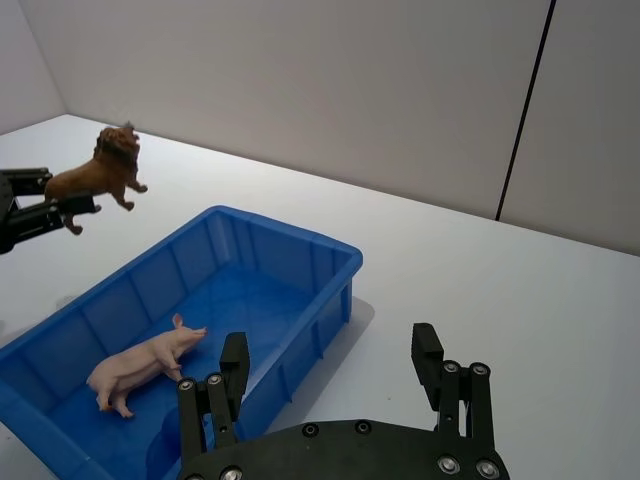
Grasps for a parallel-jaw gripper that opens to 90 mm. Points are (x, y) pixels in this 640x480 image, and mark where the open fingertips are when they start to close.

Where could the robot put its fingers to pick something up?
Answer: [[87, 414], [191, 371]]

